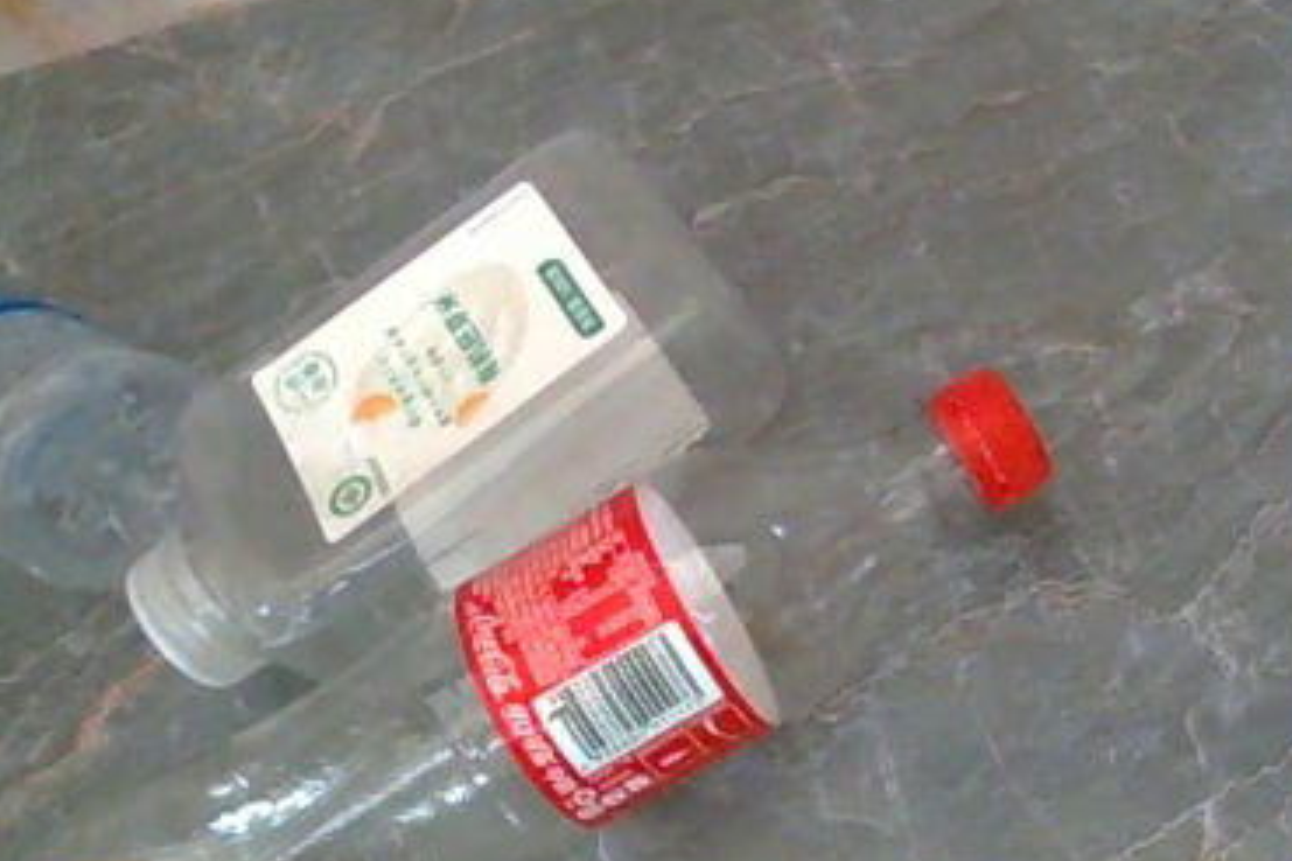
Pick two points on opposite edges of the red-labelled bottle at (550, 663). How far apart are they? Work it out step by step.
Real size ~ 5.8 cm
Endpoints: (495, 568), (634, 807)
Apparent size = sqrt((634 - 495)**2 + (807 - 568)**2) = 276 px
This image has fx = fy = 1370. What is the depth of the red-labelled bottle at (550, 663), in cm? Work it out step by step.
Depth = focal length * real size / apparent size = 1370 * 5.8 / 276 = 28.8 cm
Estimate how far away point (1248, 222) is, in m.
0.350
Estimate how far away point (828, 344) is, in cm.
36.7
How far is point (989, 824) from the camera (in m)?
0.296
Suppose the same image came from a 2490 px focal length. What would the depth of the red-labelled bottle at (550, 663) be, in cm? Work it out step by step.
Depth = focal length * real size / apparent size = 2490 * 5.8 / 276 = 52.3 cm
